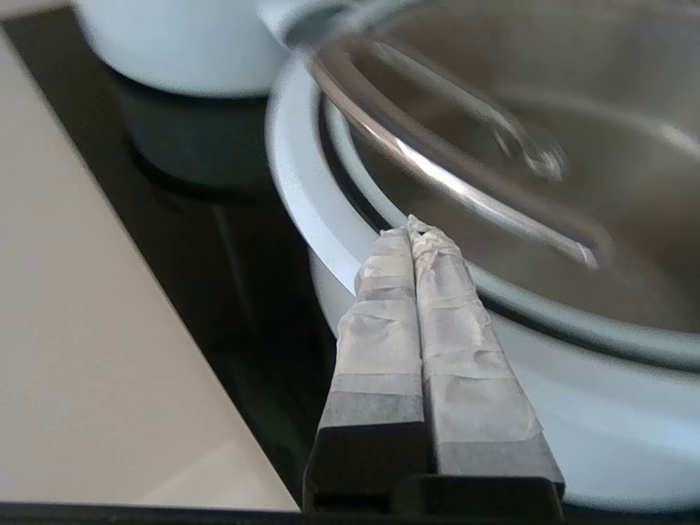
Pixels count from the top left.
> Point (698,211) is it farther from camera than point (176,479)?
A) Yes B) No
A)
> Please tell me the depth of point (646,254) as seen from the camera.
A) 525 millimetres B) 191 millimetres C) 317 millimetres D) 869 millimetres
C)
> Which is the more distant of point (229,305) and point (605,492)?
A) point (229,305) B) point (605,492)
A)
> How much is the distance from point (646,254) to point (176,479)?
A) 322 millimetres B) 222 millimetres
A)
